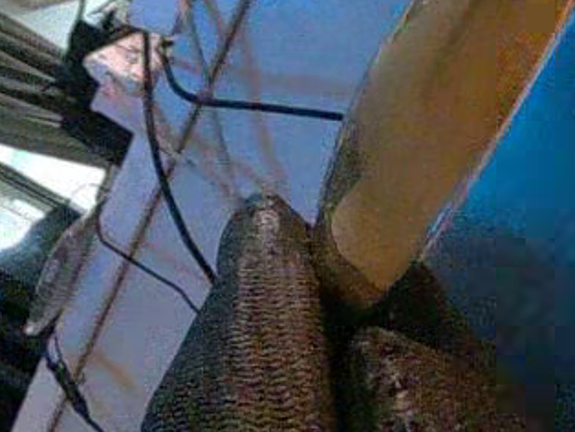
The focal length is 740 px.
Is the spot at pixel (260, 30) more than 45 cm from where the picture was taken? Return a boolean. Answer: True
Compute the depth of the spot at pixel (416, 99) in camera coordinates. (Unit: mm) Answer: It's about 69 mm away.
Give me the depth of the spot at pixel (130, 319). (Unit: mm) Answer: Roughly 708 mm from the viewpoint.
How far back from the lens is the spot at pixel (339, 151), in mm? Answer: It's roughly 78 mm from the lens.
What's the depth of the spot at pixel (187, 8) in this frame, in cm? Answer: Around 53.8 cm.
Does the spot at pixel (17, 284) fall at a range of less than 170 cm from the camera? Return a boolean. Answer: True
